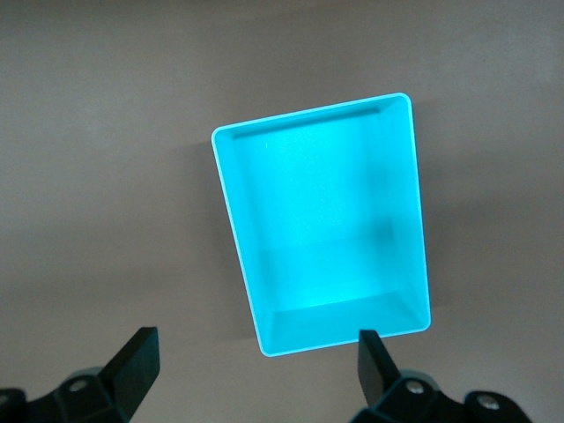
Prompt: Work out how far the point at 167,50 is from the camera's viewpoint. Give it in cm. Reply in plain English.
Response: Roughly 41.8 cm from the viewpoint.

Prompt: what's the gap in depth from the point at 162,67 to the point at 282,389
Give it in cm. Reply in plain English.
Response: Around 10.8 cm, I think.

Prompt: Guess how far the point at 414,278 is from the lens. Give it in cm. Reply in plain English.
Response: It's roughly 42.4 cm from the lens.

